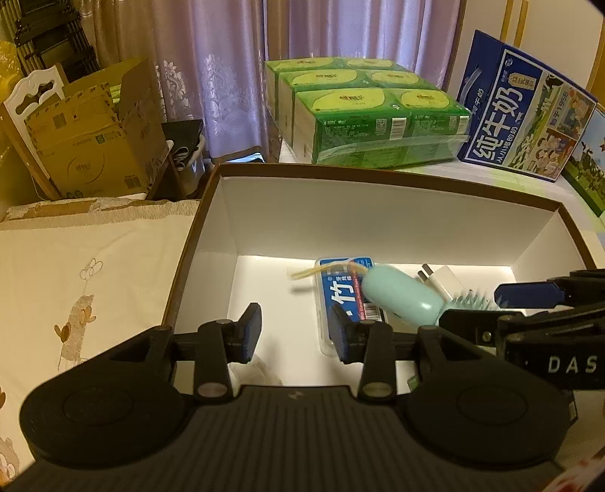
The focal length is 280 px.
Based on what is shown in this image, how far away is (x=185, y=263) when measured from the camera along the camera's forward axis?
0.502ft

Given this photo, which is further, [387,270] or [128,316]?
[128,316]

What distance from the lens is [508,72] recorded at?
0.270 metres

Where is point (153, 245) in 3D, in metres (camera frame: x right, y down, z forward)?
(-0.353, 0.012, 0.635)

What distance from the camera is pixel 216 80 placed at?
1.208 metres

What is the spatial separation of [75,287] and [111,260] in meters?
0.132

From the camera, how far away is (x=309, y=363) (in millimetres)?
225

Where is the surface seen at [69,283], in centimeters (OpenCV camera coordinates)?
(-59.9, 11.3, 55.9)

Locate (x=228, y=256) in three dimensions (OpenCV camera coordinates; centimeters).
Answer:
(-6.1, 1.4, 24.6)

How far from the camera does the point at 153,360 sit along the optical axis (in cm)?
6.9

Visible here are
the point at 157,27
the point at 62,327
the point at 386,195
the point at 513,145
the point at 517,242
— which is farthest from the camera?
the point at 157,27

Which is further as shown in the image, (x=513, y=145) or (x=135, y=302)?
(x=135, y=302)

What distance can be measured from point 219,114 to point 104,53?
2.616ft

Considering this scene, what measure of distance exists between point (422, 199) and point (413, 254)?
7.8 cm

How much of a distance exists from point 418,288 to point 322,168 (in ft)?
0.379

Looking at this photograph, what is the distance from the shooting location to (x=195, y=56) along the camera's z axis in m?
1.099

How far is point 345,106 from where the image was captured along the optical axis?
1.009 feet

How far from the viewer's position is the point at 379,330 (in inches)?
3.70

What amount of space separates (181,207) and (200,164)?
2.356 ft

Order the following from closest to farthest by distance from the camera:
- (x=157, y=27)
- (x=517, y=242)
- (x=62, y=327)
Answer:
(x=517, y=242) → (x=62, y=327) → (x=157, y=27)

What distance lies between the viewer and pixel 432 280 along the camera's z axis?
0.236 meters

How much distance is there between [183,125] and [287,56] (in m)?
0.615

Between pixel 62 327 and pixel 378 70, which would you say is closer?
pixel 378 70
